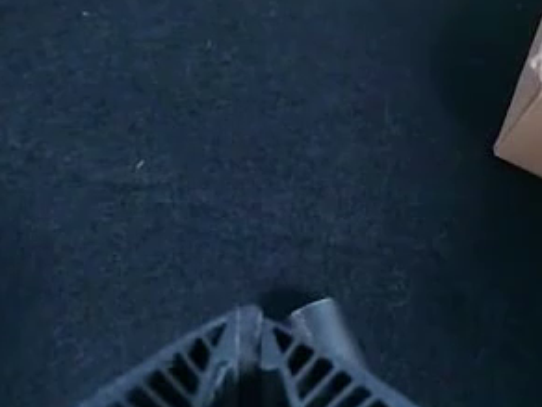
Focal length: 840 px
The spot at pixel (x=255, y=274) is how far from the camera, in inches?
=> 9.4 in
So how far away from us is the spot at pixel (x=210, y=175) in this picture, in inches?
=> 9.9 in
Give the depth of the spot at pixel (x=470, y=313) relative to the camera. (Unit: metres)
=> 0.243 m
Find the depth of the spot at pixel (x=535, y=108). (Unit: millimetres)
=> 248 mm
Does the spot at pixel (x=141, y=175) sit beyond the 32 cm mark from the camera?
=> Nope
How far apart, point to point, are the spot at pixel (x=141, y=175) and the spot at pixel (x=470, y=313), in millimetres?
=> 104 mm
